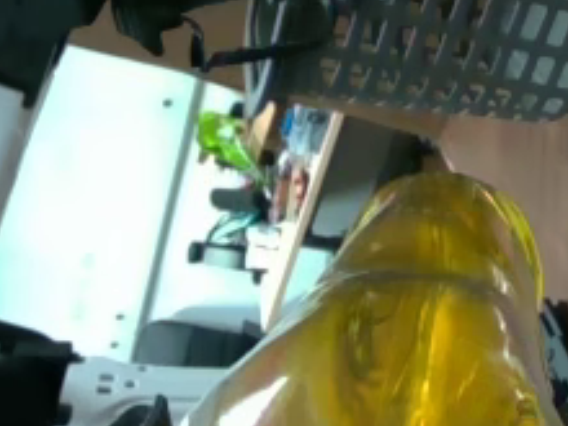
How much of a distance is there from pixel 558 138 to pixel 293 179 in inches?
63.19

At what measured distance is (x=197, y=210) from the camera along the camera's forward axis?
9.544 feet

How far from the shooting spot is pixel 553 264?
687 mm

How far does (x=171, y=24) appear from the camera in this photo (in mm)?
382

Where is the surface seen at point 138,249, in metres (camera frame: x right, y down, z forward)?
(-0.495, 0.119, 2.979)

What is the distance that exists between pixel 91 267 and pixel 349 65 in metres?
2.535

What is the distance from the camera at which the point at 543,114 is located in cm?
62.9

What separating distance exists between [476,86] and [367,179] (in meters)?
1.800

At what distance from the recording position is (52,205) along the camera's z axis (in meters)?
2.880

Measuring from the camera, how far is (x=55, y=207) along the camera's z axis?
9.462 feet

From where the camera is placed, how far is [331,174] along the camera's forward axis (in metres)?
2.359

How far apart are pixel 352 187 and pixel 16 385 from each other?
197.1cm

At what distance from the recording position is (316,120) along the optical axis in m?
2.171

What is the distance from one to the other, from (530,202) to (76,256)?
95.00 inches

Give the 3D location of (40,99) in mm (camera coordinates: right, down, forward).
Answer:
(-108, -51, 382)

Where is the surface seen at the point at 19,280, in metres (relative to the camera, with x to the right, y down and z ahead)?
(-0.898, 0.223, 2.996)

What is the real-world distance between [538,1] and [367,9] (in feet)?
0.416

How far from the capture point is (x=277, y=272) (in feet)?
8.043
